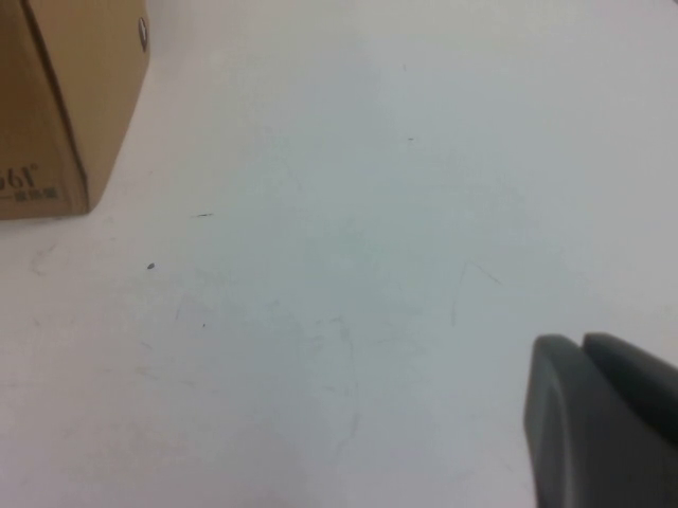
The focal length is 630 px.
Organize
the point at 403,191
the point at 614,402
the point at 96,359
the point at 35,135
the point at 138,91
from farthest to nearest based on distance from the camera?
the point at 138,91, the point at 403,191, the point at 35,135, the point at 96,359, the point at 614,402

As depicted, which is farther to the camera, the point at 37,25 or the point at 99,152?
the point at 99,152

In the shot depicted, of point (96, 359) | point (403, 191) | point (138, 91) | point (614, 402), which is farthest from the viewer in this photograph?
point (138, 91)

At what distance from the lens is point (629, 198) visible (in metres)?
0.372

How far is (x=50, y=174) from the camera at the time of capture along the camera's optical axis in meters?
0.342

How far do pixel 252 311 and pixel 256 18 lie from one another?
1.192ft

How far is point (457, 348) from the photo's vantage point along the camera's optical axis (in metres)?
0.288

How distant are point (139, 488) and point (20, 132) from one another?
0.628 feet

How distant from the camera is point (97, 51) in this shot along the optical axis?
37.9 centimetres

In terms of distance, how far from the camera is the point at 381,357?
285 millimetres

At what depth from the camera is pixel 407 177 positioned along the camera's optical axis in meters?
0.389

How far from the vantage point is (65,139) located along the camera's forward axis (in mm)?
332

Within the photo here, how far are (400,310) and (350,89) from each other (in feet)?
0.746

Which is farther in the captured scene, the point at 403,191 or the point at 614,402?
the point at 403,191

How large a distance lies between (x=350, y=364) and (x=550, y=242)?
0.448ft

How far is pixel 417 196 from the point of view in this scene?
0.374m

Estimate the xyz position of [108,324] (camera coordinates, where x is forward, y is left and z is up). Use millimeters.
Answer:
(300, 104, -30)

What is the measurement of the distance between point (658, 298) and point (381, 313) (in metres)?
0.134

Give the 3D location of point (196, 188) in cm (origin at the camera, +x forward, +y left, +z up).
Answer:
(38.1, 8.0, 4.3)

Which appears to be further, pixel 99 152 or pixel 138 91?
pixel 138 91

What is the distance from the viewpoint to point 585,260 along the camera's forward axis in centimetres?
33.2

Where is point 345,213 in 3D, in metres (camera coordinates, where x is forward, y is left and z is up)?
(0.363, -0.009, 0.027)

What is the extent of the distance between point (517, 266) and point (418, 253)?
5.0cm
